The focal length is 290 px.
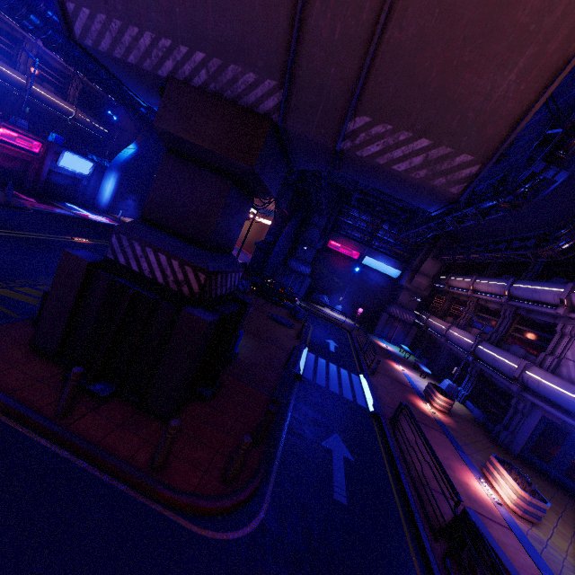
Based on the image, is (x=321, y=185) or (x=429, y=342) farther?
(x=429, y=342)

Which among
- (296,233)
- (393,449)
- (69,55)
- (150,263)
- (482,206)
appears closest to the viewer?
(150,263)

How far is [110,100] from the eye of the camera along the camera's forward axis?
3453 centimetres

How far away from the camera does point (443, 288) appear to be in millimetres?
30516

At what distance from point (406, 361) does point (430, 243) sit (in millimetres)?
12512

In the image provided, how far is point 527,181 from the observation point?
10148 millimetres

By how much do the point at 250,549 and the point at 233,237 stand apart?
7374mm

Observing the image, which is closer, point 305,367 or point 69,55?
point 305,367

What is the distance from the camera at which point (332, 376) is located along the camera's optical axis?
15047 millimetres

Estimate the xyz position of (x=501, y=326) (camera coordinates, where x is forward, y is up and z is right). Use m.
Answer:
(19.89, -2.70, 14.82)

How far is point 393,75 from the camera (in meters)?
5.12

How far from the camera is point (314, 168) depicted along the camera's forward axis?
855 centimetres

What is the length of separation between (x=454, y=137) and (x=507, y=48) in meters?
1.35

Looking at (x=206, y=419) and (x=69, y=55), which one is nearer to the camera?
(x=206, y=419)

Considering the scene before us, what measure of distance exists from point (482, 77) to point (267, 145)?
4.28 meters

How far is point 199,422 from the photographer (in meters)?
7.33

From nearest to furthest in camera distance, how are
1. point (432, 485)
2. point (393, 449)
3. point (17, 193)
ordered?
point (432, 485) < point (393, 449) < point (17, 193)

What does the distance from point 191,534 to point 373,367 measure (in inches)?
569

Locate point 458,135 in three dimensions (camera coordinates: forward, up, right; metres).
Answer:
(5.36, 2.84, 3.19)

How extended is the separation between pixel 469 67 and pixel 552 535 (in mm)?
13904

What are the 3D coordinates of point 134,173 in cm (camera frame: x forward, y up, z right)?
(3331, 1317, -1775)

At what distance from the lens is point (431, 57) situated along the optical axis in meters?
4.77

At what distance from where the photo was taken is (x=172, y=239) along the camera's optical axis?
736 cm
